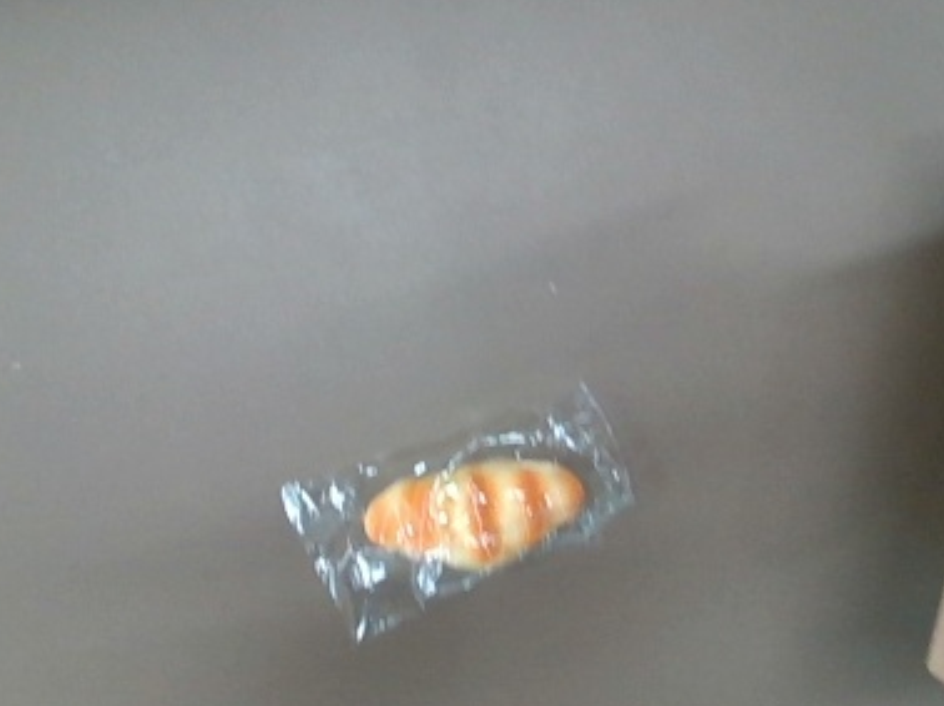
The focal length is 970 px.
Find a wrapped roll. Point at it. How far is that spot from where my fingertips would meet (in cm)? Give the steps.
Where the fingertips would meet: pixel (334, 705), depth ≈ 16.3 cm
Wrapped roll: pixel (460, 507), depth ≈ 55.0 cm
Forward = object depth − fingertip depth = 55.0 − 16.3 = 38.7 cm
Right of the fingertips ≈ 4.3 cm
Down from the fingertips ≈ 1.1 cm
Straight-line distance = √(forward² + right² + down²) = √(38.7² + 4.3² + 1.1²) = 39.0 cm
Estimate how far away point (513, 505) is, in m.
0.549
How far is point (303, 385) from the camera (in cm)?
57.9
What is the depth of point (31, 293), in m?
0.574
